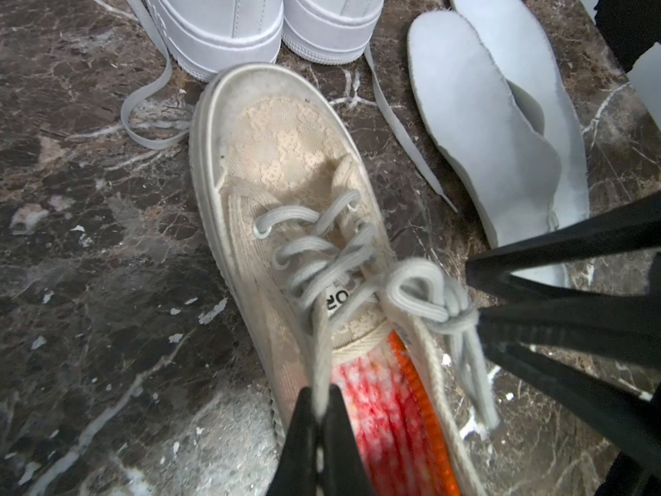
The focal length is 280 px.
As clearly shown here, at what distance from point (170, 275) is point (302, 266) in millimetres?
89

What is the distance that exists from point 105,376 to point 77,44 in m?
0.181

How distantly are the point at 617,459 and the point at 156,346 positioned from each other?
34.9cm

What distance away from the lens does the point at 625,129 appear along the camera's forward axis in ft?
1.137

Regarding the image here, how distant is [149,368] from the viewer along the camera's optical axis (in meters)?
0.140

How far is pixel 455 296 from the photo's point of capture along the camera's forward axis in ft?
0.338

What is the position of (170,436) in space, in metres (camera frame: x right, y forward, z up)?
(-0.081, 0.138, -0.089)

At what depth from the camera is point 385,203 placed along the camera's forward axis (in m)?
0.210

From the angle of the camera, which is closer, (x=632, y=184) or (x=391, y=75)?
(x=391, y=75)

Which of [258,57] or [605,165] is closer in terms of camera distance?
[258,57]

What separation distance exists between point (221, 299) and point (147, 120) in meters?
0.112

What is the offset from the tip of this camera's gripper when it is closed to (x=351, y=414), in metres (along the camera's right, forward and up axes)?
(0.014, 0.018, -0.015)

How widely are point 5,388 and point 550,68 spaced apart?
43.8 centimetres

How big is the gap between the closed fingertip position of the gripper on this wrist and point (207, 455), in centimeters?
9.0

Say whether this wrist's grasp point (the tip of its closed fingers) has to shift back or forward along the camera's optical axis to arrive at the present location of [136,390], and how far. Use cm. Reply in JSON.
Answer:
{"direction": "forward", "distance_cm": 4.0}

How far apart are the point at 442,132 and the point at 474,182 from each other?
4.7 cm

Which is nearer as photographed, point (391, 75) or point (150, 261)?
point (150, 261)

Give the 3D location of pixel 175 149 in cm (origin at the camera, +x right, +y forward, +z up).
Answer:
(-9.6, 16.4, 5.7)

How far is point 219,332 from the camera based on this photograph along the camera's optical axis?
0.507 feet

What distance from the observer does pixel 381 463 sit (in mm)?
111

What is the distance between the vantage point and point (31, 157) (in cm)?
13.7

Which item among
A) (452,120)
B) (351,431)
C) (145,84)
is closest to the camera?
(351,431)

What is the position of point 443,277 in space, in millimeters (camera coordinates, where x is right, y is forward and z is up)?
(40, 103, -10)

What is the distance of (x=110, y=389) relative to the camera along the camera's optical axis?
13.2 centimetres

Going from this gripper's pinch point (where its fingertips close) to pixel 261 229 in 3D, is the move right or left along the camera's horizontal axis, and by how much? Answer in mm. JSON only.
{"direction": "left", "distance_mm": 23}

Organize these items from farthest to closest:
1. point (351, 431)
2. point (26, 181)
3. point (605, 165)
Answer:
point (605, 165) → point (26, 181) → point (351, 431)

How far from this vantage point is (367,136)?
21.7 centimetres
